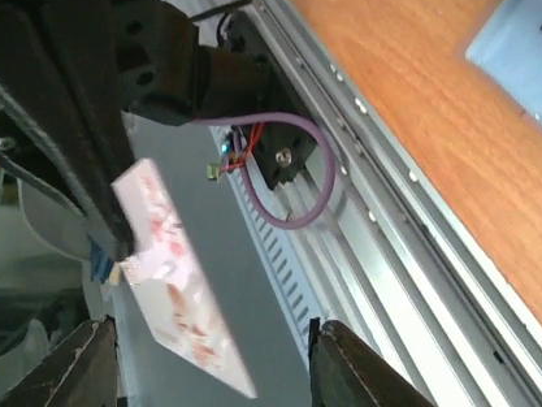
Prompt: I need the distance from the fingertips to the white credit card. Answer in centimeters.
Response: 3.8

